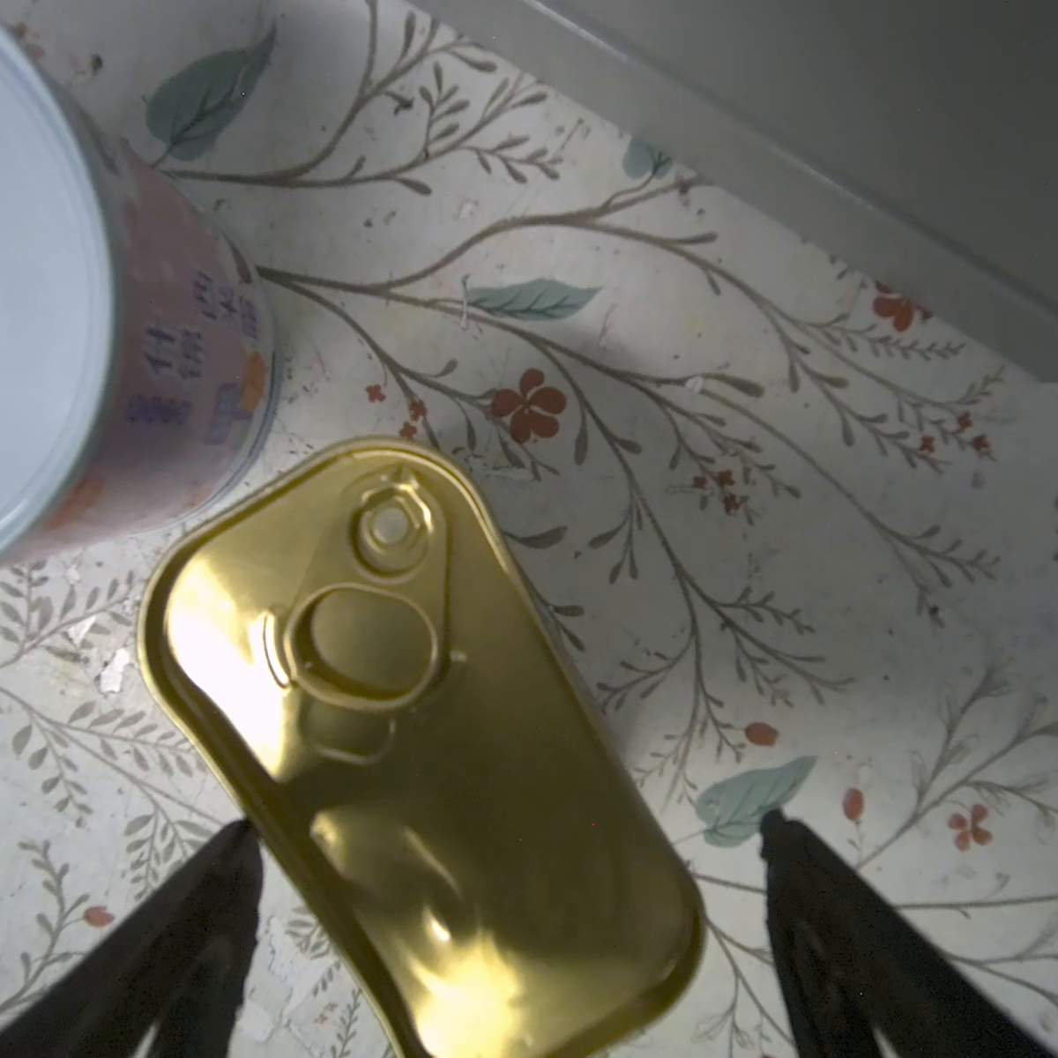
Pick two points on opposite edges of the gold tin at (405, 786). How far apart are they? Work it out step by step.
Real size ≈ 5.4 cm
Opposite edges: (281, 865), (577, 679)
Apparent size = sqrt((577 - 281)^2 + (865 - 679)^2) = 350 px
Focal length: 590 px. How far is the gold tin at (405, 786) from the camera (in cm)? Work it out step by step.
Distance from the camera = focal length * real size / apparent size = 590 * 5.4 / 350 = 9.1 cm
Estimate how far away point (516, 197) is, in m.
0.13
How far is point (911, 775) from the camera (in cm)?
15.1
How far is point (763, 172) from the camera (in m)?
0.12
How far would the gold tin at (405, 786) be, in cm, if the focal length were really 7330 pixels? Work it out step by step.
Distance from the camera = focal length * real size / apparent size = 7330 * 5.4 / 350 = 113.1 cm
